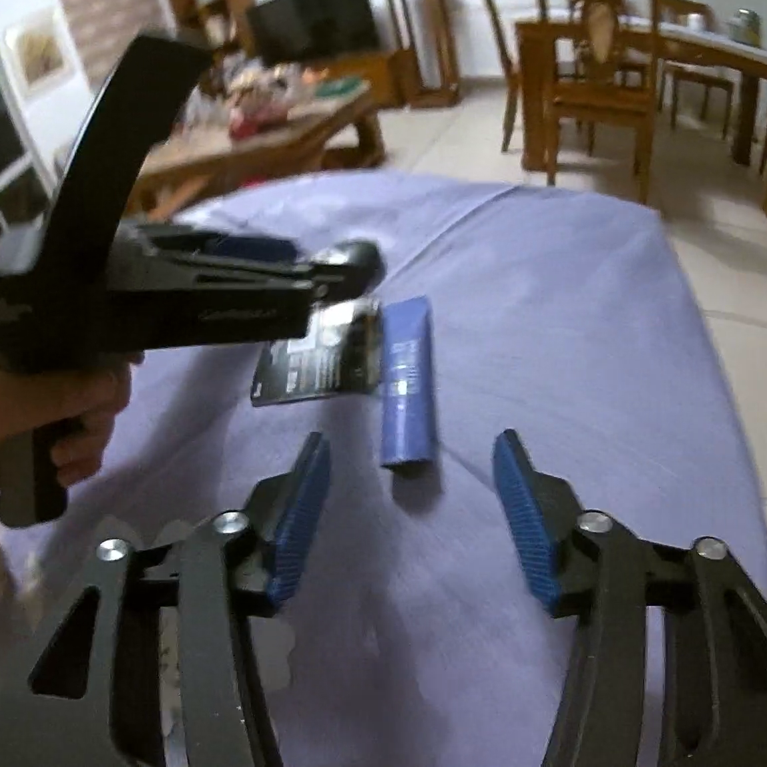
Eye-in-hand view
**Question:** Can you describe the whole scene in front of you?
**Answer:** A surface covered with a purple-blue cloth holds a slim blue item and a flat dark package, and a hand on the left holds another black gripper device over it. Behind it is a room with a pale tiled floor, a cluttered wooden table, and a dining table with wooden chairs. A dark screen and a brick-patterned wall section are also visible in the background.

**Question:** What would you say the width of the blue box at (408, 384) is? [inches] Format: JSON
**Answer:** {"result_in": 0.9}

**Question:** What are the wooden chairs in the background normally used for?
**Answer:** Sitting on

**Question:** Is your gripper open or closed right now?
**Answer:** Your gripper is open, with a clear gap between its two blue-padded jaws.

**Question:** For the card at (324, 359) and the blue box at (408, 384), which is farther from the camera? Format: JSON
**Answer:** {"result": "card"}

